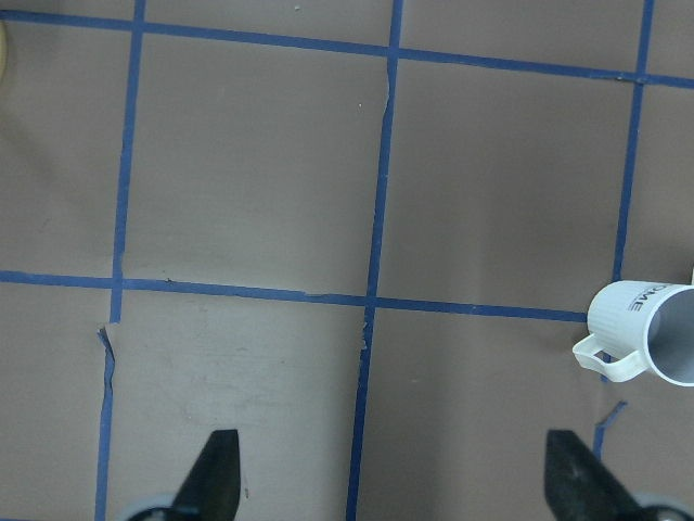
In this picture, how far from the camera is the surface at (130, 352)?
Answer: 47.7 cm
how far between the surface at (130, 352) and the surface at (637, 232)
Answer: 50.5 cm
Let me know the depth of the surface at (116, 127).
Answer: 46.8 cm
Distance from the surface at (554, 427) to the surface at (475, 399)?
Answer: 8.5 cm
